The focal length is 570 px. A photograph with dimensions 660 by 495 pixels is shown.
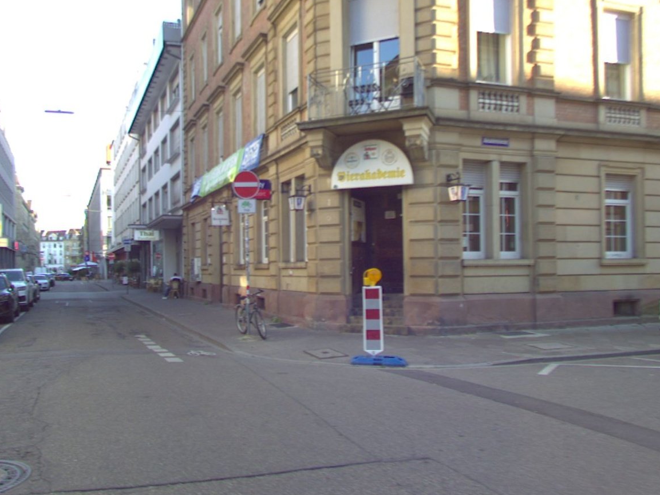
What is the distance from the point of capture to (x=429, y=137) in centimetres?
1250

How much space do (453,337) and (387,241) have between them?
320 centimetres

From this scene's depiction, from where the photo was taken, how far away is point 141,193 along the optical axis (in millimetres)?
42194

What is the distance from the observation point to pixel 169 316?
62.6 feet

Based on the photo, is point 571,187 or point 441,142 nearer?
point 441,142

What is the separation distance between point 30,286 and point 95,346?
15.1m

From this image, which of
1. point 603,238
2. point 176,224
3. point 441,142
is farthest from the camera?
point 176,224

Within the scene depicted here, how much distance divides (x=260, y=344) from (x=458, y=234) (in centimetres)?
476

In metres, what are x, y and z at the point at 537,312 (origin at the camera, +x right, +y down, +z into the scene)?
(4.56, 1.41, 13.41)

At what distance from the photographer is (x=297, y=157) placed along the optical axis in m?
14.5

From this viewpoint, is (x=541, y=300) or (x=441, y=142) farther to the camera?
(x=541, y=300)

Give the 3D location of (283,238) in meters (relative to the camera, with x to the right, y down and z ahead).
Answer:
(-1.29, -0.22, 15.65)

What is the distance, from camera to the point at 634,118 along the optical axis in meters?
15.1

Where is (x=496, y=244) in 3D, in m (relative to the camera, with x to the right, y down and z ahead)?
(3.61, -0.06, 13.17)

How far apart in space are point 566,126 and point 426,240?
4.53 m

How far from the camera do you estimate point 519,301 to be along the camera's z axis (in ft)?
43.5

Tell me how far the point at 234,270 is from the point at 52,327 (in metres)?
6.64

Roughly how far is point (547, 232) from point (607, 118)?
3331 mm

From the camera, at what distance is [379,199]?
47.5ft

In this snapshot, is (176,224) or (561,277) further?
(176,224)

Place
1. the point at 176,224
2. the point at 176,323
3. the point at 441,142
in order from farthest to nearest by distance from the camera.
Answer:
the point at 176,224 → the point at 176,323 → the point at 441,142

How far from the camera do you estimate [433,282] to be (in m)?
12.4

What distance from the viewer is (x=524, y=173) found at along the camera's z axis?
45.1 ft
